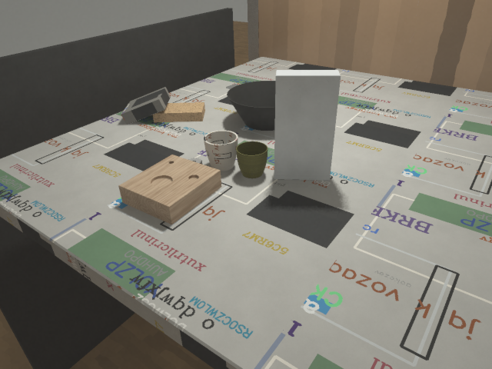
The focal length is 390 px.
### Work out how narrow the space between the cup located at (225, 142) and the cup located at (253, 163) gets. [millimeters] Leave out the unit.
4

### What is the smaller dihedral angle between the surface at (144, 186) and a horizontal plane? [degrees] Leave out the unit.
0

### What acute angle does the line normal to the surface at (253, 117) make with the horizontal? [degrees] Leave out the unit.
29

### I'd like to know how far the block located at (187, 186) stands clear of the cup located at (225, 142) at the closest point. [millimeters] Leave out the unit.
27

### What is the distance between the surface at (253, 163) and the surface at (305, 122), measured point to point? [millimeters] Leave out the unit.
96

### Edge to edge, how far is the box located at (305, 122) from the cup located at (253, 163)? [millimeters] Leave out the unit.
10

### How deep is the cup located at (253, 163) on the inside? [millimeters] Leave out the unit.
38

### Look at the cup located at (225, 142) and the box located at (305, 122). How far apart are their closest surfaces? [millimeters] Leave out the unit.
58

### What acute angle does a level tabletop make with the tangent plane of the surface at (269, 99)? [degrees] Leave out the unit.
61

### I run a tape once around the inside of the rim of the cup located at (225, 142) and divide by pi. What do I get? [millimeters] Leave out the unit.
48

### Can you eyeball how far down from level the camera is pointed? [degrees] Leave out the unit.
32

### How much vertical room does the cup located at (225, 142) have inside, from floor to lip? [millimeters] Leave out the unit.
42

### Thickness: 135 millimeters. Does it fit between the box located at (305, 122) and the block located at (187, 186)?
no

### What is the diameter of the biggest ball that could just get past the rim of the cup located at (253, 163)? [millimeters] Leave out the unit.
45

